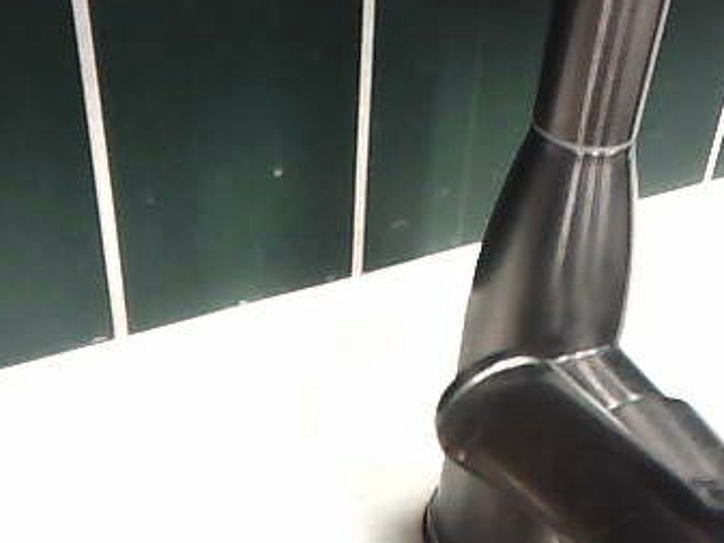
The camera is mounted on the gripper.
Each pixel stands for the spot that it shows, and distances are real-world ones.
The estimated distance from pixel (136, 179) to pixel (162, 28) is 1.7 inches.
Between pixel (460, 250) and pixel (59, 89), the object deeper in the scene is pixel (460, 250).
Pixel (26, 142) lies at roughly 9.7 inches from the camera.
